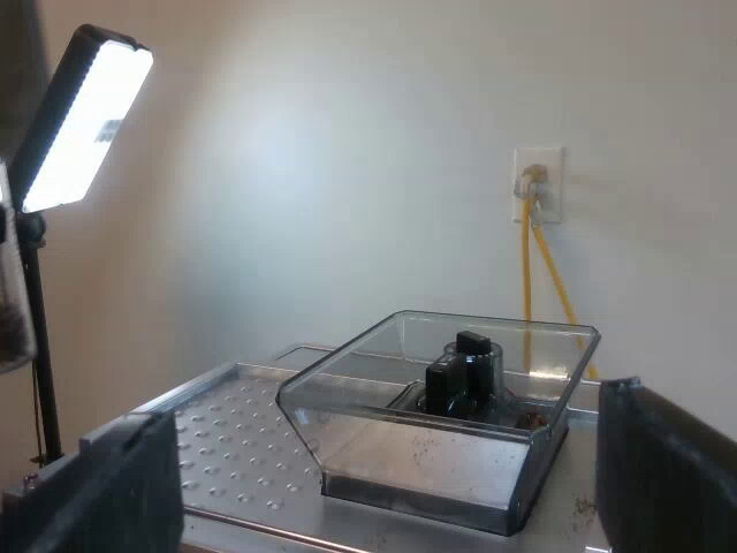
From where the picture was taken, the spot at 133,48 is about 1.09 meters away.
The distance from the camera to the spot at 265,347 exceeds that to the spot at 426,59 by 0.25 meters.
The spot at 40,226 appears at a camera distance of 1.23 meters.
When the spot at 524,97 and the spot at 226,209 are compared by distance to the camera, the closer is the spot at 524,97.
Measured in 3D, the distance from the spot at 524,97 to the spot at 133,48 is 0.62 meters.
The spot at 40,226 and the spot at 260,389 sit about 0.91 meters from each other.
